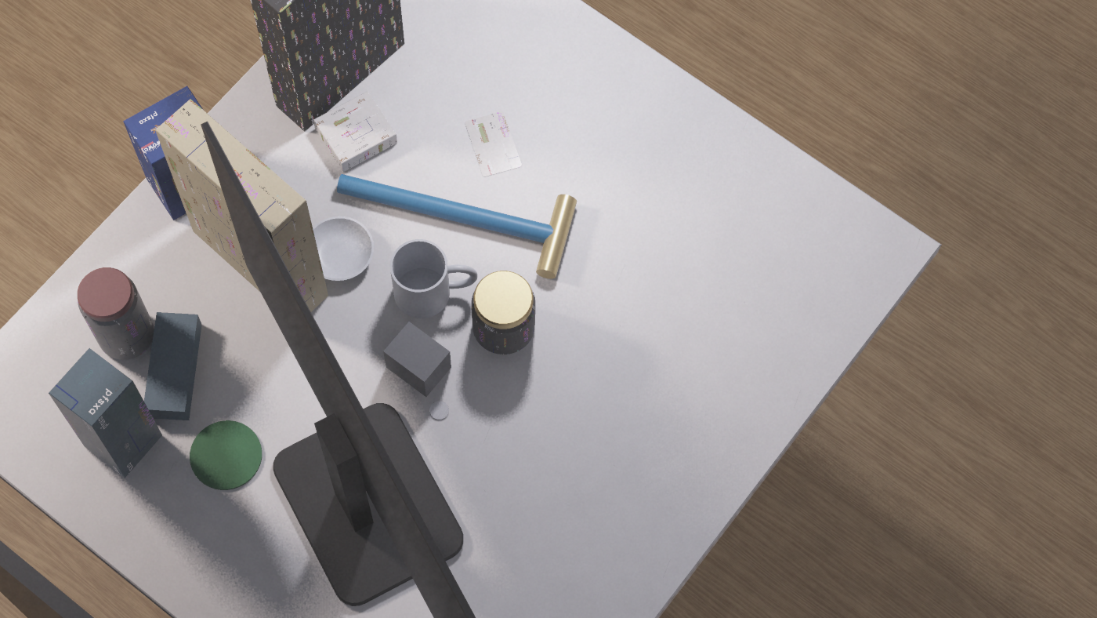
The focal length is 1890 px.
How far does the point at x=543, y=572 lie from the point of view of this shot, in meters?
2.30
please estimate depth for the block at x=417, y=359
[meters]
2.34
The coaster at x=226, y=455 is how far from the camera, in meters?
2.34
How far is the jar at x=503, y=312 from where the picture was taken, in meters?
2.32
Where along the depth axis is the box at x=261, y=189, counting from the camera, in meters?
2.17
